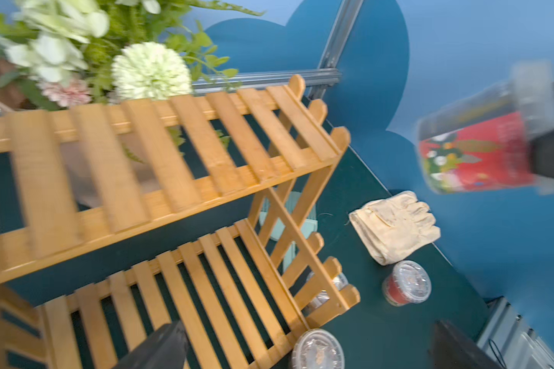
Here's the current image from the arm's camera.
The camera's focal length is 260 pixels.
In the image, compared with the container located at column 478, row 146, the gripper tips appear lower.
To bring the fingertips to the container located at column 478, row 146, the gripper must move 9.3 cm right, 4.0 cm up and 7.0 cm forward.
